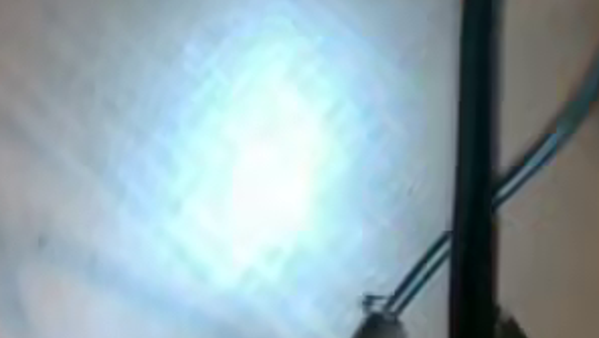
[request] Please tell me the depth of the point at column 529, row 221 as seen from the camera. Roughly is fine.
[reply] Roughly 0.16 meters
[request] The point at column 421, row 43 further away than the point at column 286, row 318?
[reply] Nope
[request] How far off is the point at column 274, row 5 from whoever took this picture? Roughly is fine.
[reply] Roughly 0.16 meters
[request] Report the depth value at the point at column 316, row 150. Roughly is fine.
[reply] Roughly 0.17 meters
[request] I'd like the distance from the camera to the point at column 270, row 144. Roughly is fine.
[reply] Roughly 0.18 meters
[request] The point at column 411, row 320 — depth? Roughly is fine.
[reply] Roughly 0.18 meters
